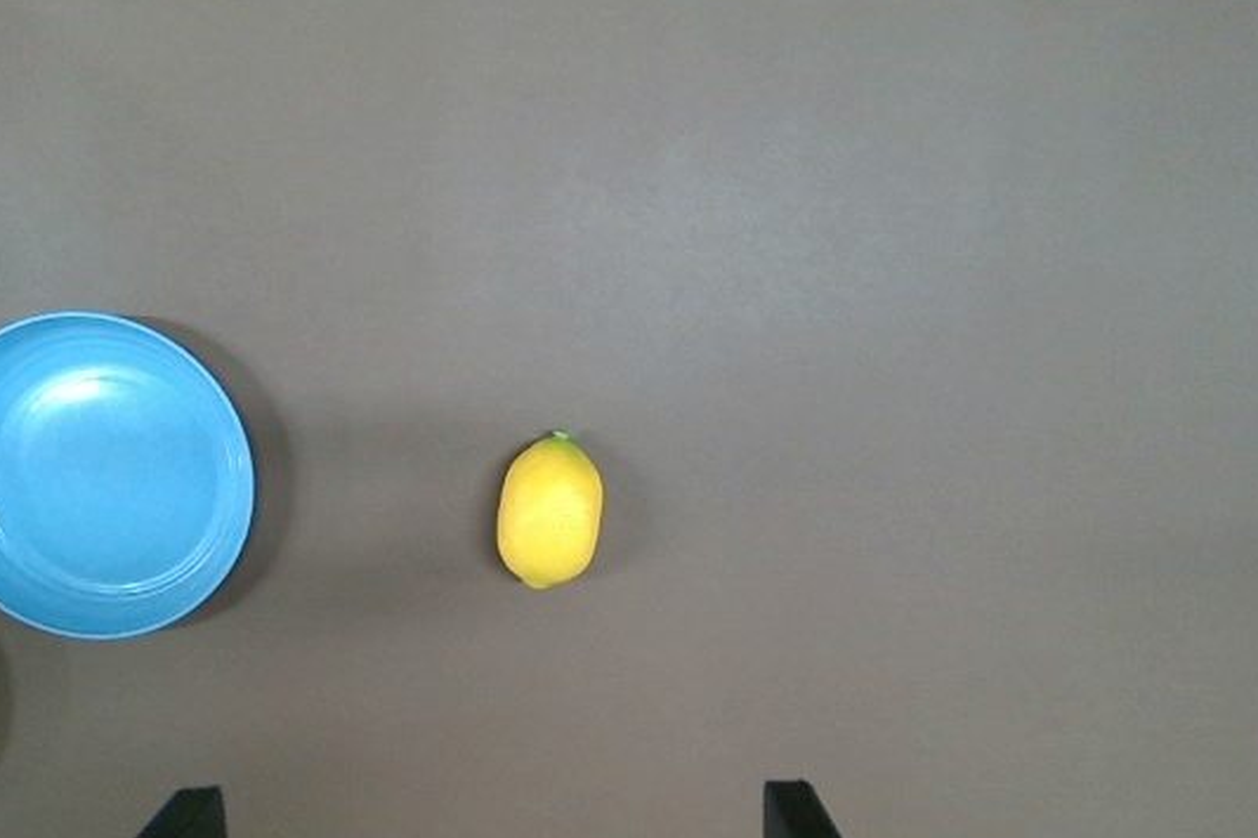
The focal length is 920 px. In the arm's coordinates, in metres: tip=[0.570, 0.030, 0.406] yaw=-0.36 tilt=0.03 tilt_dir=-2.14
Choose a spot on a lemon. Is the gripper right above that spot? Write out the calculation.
Lemon: pixel (555, 494)
Spot straight below the gripper: (536, 479)
Offset right in the picture ~ 0.010 m
Offset up in the picture ~ -0.008 m
Picture right, in the arm's axes = (cos(yaw), sin(yaw)) = (cos(-0.36), sin(-0.36)) = (0.936, -0.352)
Picture up, in the arm's axes = (-sin(yaw), cos(yaw)) = (0.352, 0.936)
Move = offset right * picture right + offset up * picture up = 0.010 * (0.936, -0.352) + (-0.008) * (0.352, 0.936) = (0.007, -0.011) m
Target = tip + move = (0.570, 0.030) + (0.007, -0.011) = (0.577, 0.019) m
Length of the move = sqrt(0.007**2 + (-0.011)**2) = 0.013 m
Lined up (within 0.02 m)? 0.013 < 0.02, so yes
